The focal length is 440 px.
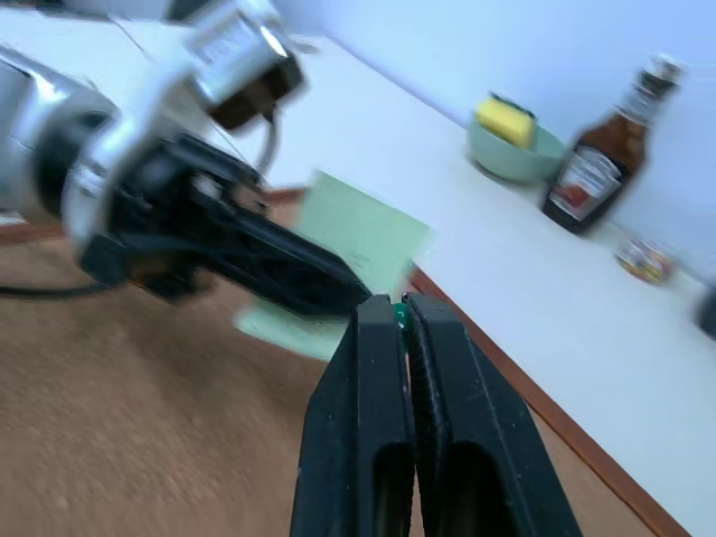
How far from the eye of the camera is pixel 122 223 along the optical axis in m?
0.16

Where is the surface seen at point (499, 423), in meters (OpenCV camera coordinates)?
(0.021, 0.022, 0.062)

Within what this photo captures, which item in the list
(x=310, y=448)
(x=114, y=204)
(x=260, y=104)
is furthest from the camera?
(x=260, y=104)

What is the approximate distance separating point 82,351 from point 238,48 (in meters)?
0.17

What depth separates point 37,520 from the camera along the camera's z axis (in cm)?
16.5

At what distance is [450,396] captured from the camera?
0.07 meters

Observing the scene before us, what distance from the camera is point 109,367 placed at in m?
0.22

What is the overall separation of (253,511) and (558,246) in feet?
1.36

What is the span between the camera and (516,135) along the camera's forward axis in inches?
20.90

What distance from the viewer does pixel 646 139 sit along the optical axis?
0.47 m

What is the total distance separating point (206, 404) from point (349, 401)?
0.17 metres

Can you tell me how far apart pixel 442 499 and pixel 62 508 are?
0.18m

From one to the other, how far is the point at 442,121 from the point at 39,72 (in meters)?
0.59

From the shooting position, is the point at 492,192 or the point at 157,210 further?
the point at 492,192

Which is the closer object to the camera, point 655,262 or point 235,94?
point 235,94

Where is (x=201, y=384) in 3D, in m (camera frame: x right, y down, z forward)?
(-0.078, 0.059, 0.225)

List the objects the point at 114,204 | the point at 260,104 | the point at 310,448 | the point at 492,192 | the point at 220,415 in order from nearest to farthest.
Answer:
the point at 310,448
the point at 114,204
the point at 260,104
the point at 220,415
the point at 492,192

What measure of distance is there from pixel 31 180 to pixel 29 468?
116 millimetres

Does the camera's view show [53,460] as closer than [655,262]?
Yes

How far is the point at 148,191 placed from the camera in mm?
151

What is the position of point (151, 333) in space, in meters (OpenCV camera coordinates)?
(-0.111, 0.036, 0.241)

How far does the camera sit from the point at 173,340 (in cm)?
24.1

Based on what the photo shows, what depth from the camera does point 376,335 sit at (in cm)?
7.5
